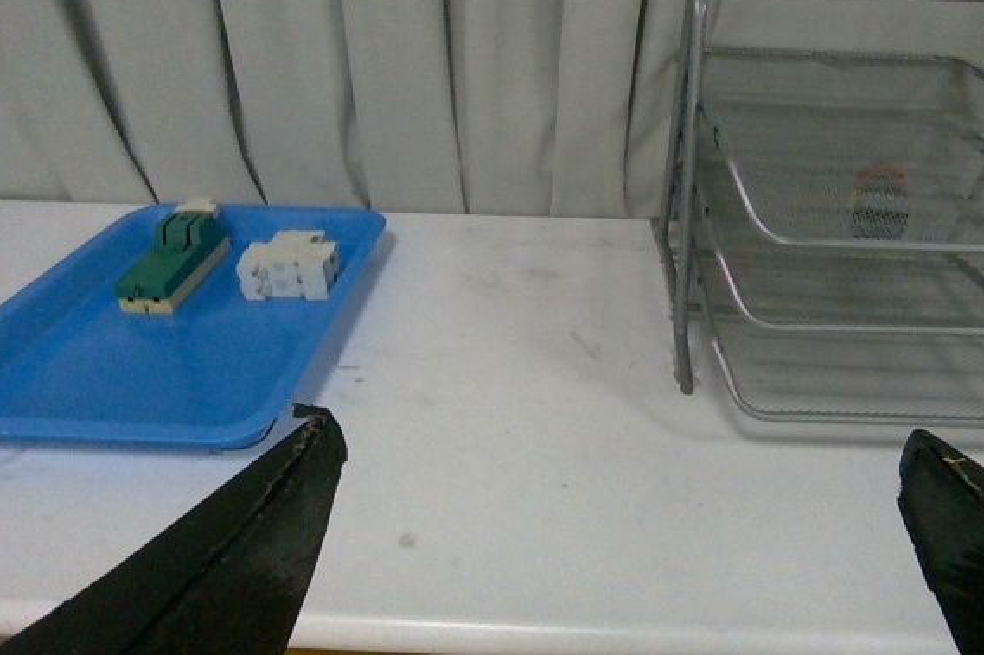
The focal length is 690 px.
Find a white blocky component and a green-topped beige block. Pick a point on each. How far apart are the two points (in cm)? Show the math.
White blocky component: pixel (289, 270), depth ≈ 58.6 cm
Green-topped beige block: pixel (170, 261), depth ≈ 59.5 cm
Gap across the image ≈ 10.8 cm
Depth gap = 59.5 − 58.6 = 0.9 cm
Straight-line distance = √(gap across the image² + depth gap²) = √(10.8² + 0.9²) = 10.8 cm
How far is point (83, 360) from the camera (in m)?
0.52
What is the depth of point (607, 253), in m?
0.68
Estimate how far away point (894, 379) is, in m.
0.52
